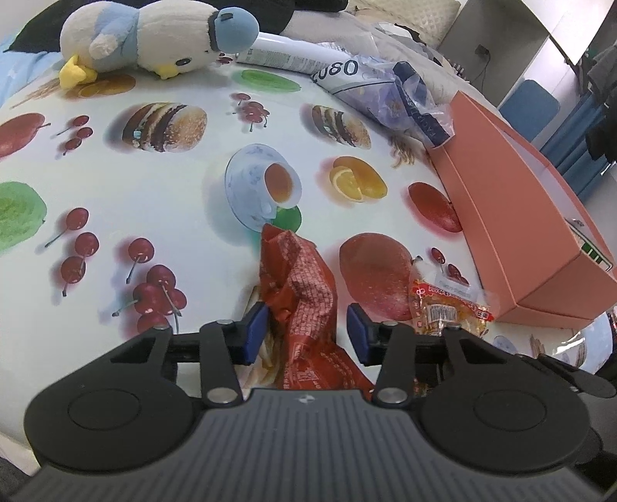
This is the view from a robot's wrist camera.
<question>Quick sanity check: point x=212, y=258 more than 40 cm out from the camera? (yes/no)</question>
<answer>No.</answer>
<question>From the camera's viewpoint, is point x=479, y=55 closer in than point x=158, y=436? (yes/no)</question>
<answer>No.</answer>
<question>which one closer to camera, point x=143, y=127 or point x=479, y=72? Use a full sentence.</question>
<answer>Looking at point x=143, y=127 and point x=479, y=72, the camera sits closer to point x=143, y=127.</answer>
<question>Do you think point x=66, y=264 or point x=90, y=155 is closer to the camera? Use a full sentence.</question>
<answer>For point x=66, y=264 versus point x=90, y=155, closer to the camera is point x=66, y=264.</answer>
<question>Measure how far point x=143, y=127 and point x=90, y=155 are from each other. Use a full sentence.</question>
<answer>Point x=143, y=127 and point x=90, y=155 sit about 6.5 cm from each other.</answer>
